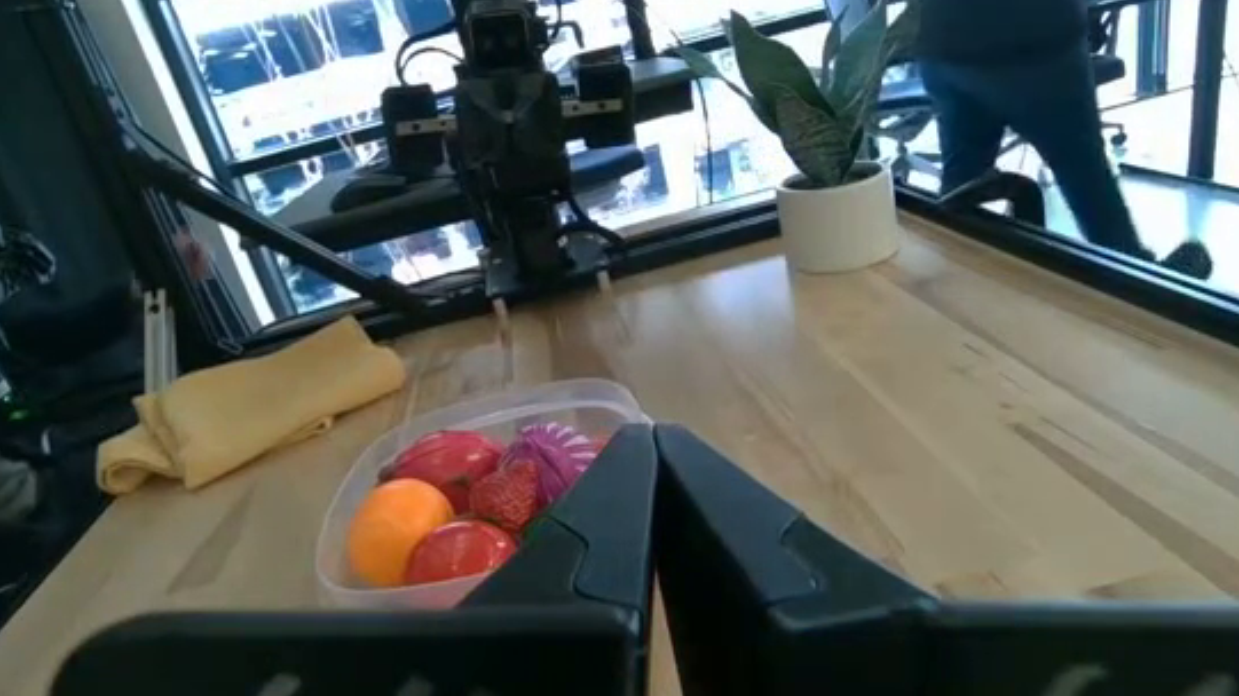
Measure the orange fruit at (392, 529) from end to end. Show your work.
Real span ≈ 5.4 cm
Edge pixels: (356, 576), (428, 484)
Apparent span = √((428 - 356)² + (576 - 484)²) = 117 px
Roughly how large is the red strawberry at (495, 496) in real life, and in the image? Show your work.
Real span ≈ 3.4 cm
Edge pixels: (470, 496), (537, 496)
Apparent span = 537 - 470 = 67 px
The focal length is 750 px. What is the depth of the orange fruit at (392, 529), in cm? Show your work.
Depth = focal length × real span / apparent span = 750 × 5.4 / 117 = 34.6 cm
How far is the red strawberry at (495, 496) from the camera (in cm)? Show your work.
Depth = focal length × real span / apparent span = 750 × 3.4 / 67 = 38.1 cm
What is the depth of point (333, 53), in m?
3.381
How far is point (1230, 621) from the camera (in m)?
0.035
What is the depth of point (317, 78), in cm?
341.3
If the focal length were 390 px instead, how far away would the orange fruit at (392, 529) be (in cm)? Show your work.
Depth = focal length × real span / apparent span = 390 × 5.4 / 117 = 18.0 cm
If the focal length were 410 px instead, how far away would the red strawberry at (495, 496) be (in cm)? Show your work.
Depth = focal length × real span / apparent span = 410 × 3.4 / 67 = 20.8 cm
